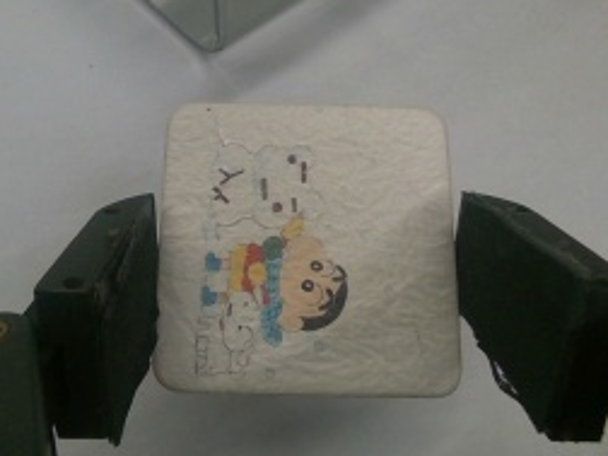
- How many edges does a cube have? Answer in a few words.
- 12 edges
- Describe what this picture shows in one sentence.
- A dark two-jawed gripper is around a whitish square with rounded corners that has a cartoon drawing of a child and white animal-like figures on it, above a pale surface.
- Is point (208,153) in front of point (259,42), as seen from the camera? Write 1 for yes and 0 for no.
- 1
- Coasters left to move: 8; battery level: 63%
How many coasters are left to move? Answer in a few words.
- 8 coasters
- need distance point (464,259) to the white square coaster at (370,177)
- Approx. 22 mm
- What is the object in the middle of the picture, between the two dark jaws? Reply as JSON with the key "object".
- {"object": "whitish square coaster-like piece with a cartoon drawing"}
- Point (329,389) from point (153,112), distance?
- Approx. 112 mm
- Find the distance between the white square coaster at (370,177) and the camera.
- Approx. 95 mm
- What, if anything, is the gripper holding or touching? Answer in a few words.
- A whitish square with rounded corners
